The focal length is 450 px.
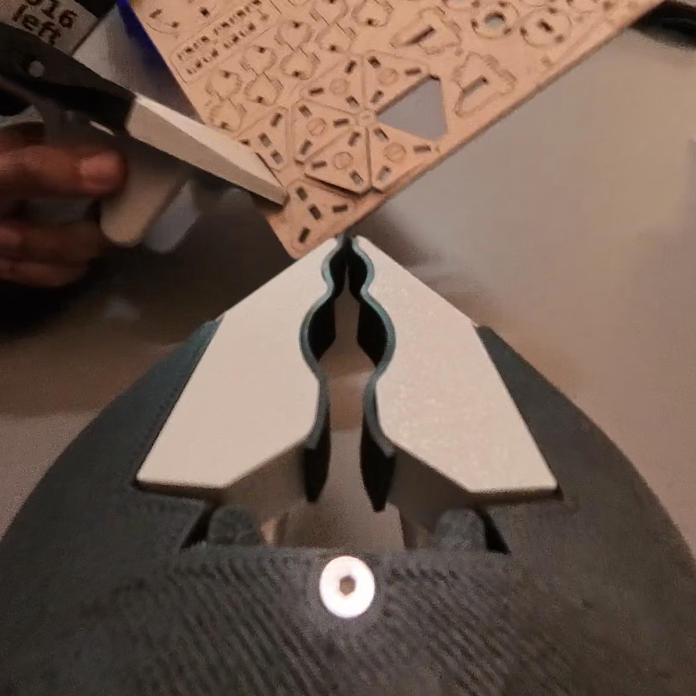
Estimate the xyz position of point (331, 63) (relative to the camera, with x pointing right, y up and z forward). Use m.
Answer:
(-0.006, 0.119, 0.168)

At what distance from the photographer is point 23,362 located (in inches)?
8.42

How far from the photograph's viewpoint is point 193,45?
0.188 metres

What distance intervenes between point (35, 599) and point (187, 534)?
0.017 meters

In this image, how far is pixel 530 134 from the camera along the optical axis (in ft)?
0.965

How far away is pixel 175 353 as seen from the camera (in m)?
0.088

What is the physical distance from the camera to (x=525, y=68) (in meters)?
0.145

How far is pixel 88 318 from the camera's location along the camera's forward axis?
0.225 meters

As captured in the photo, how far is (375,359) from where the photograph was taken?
0.110m

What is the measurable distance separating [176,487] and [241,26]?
20.4 cm

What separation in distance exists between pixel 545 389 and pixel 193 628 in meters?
0.063

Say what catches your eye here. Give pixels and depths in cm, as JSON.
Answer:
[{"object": "laser-cut plywood sheet", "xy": [393, 6], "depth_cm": 16.1}, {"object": "grey worktop", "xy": [595, 265], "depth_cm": 24.3}]

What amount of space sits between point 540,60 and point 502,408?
0.450 ft

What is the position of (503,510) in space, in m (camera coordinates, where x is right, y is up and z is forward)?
(0.022, -0.021, 0.066)

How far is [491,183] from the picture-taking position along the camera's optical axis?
0.890 ft
